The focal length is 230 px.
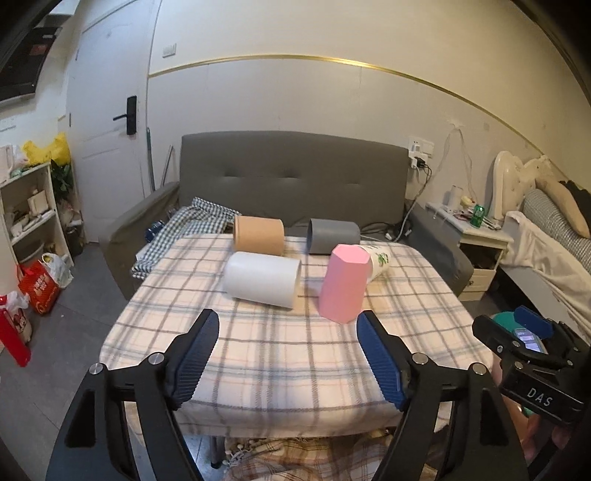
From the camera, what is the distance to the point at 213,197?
1066mm

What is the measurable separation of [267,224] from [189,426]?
13.84 inches

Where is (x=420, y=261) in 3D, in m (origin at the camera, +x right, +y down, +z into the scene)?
(0.313, 0.017, 0.470)

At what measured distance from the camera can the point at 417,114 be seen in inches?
35.71

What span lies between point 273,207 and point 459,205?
3.570ft

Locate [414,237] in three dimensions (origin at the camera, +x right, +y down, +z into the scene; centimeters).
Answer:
(59.0, -7.4, 93.5)

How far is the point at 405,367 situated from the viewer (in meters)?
0.068

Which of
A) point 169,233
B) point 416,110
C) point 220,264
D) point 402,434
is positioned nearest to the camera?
point 402,434

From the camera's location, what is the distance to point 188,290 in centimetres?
34.2

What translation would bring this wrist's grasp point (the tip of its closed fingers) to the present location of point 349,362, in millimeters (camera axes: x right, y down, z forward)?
(75, 96, 115)

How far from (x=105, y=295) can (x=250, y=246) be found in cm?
116.5

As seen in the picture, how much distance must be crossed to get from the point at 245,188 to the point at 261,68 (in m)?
0.651

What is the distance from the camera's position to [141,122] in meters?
0.991

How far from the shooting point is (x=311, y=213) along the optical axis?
1.076m

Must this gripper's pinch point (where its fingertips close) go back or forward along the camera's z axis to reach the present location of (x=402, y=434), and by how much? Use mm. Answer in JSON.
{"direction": "back", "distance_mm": 88}

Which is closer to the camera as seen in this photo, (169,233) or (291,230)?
(169,233)

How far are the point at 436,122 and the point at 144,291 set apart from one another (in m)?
1.457

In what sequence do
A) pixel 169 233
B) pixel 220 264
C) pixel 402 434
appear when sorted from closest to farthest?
pixel 402 434
pixel 220 264
pixel 169 233

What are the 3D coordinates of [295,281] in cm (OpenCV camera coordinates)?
(1.0, 3.5, 29.5)

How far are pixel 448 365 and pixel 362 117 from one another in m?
1.129

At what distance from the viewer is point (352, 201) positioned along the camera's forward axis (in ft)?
3.424

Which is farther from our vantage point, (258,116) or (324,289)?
(258,116)

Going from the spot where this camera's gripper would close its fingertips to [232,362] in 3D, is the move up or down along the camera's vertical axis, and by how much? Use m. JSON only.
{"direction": "down", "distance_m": 0.091}

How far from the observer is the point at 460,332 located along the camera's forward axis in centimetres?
27.6

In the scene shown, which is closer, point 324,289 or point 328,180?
point 324,289

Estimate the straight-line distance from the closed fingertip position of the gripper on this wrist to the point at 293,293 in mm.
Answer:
163

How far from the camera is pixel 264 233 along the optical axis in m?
0.400
